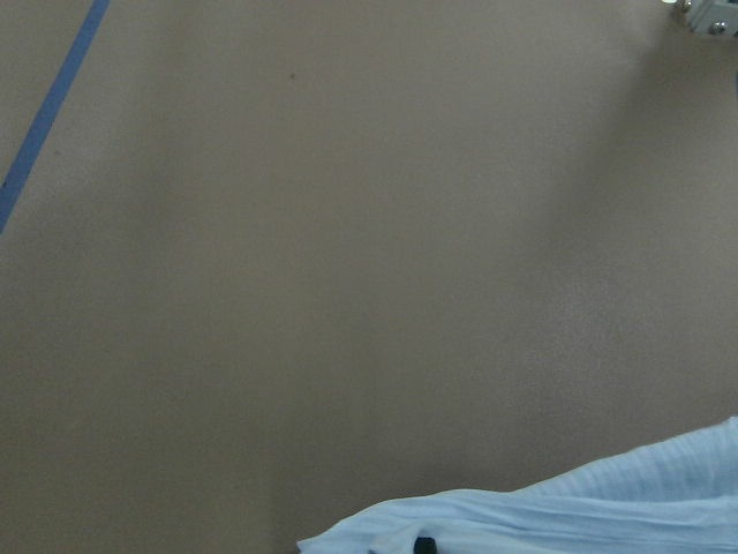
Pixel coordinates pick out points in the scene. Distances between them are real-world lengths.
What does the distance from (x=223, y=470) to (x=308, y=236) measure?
4.48 inches

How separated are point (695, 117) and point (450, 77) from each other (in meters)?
0.152

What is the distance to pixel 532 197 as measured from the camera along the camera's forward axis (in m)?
0.288

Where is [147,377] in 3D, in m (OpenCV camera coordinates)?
(-0.095, 0.042, 0.228)

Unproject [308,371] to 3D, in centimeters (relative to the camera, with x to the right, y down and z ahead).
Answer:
(-2.7, 4.0, 23.6)

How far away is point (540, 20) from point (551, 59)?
3.4cm

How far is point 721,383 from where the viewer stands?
252 millimetres

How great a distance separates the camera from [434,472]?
8.77 inches

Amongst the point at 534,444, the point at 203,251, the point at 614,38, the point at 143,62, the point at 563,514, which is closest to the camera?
the point at 563,514

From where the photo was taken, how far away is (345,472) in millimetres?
220

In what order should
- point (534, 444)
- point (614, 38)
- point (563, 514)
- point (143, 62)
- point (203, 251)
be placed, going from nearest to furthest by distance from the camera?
1. point (563, 514)
2. point (534, 444)
3. point (203, 251)
4. point (143, 62)
5. point (614, 38)

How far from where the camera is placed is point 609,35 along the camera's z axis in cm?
34.8

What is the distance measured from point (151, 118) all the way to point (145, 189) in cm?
4.6

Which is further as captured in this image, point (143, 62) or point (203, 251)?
point (143, 62)

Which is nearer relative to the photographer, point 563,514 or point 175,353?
point 563,514

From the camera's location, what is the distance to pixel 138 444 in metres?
0.217

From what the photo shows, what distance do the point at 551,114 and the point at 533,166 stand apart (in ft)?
0.137

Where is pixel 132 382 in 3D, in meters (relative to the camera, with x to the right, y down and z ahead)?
(-0.100, 0.043, 0.227)

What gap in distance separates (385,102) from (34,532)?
0.261 m

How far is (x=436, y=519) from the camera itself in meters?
0.204

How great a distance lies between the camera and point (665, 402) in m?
0.245

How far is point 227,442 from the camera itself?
22.0cm

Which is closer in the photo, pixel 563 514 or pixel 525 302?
pixel 563 514
